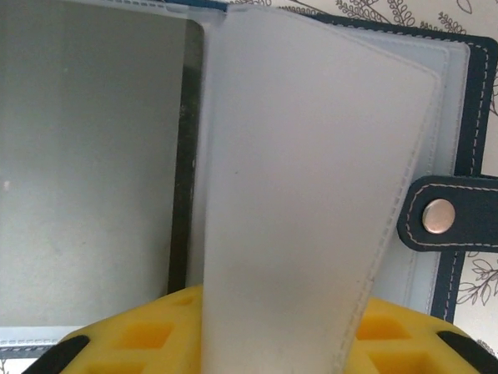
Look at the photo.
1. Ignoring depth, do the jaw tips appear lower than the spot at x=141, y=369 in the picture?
no
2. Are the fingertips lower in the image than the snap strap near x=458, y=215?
yes
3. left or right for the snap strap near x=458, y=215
right
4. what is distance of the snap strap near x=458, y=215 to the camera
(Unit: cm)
8.9 centimetres
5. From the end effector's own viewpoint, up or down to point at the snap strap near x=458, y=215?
up
